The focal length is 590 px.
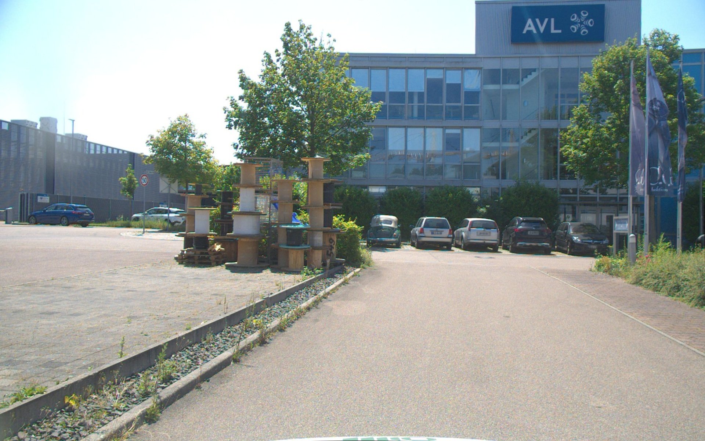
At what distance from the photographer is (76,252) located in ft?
61.5

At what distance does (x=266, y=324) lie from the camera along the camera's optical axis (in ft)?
24.3

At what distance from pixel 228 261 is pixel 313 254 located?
257 cm

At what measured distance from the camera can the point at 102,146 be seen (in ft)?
237

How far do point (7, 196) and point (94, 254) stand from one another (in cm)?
4561

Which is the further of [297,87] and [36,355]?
[297,87]

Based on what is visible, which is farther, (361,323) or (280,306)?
(280,306)

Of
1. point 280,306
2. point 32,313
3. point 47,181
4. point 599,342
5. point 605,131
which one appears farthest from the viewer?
point 47,181

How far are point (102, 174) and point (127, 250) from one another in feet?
187

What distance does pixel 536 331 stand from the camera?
8.26m

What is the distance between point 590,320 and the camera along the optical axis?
30.1 feet

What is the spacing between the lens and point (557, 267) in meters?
19.7

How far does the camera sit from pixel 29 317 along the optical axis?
770 cm

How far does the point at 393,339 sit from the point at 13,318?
492 cm

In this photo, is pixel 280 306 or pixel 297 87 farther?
pixel 297 87

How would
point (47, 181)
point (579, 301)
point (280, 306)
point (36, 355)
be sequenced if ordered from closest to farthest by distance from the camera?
point (36, 355)
point (280, 306)
point (579, 301)
point (47, 181)

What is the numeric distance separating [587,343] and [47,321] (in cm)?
679

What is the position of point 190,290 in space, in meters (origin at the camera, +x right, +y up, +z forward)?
(-3.03, -1.28, 10.73)

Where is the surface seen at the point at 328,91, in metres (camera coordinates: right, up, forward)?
(-1.40, 5.54, 27.57)

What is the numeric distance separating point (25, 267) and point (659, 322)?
13.5 metres

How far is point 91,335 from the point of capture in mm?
6682

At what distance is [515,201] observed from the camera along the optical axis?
33.5 metres

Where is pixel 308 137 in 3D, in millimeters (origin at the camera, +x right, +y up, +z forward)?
(-2340, 3585, 27991)
